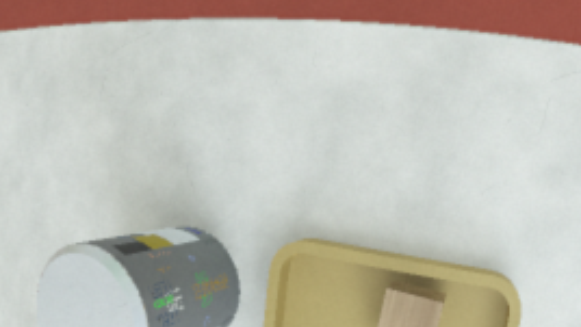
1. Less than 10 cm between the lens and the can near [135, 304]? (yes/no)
No
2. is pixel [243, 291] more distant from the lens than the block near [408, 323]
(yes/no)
Yes
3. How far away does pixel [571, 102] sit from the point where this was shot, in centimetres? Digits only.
26.7
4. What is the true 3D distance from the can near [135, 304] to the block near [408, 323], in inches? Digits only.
5.5
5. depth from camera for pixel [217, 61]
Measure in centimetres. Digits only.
34.1
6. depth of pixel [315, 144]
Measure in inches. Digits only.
12.4
